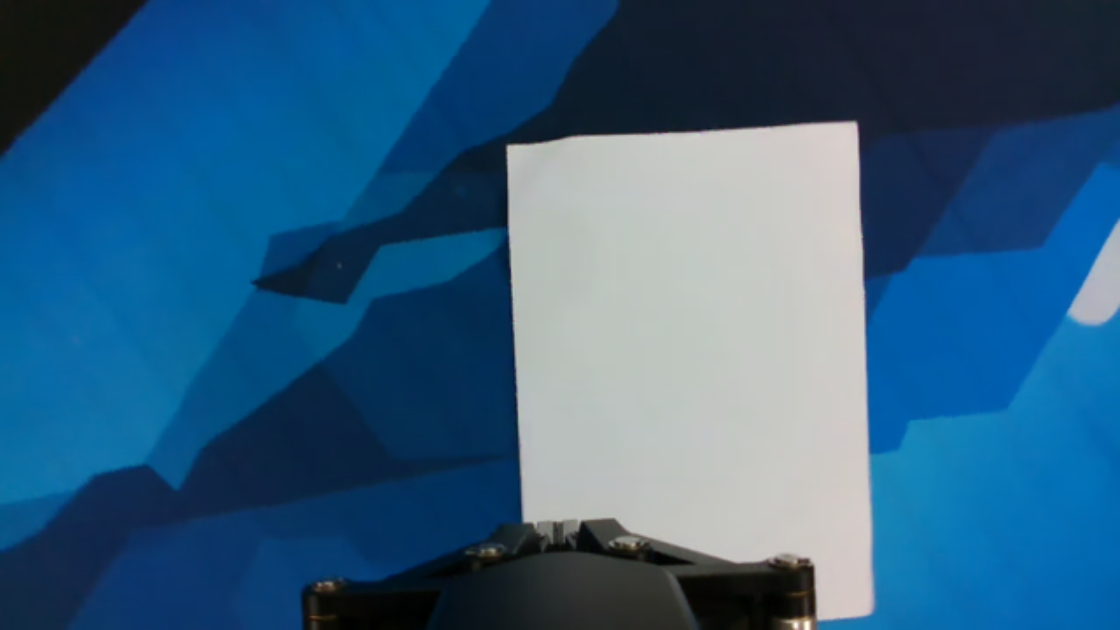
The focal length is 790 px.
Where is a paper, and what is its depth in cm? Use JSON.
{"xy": [686, 244], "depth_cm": 47.0}
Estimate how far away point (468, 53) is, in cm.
46.0
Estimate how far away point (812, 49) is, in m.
0.469
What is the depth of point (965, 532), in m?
0.490
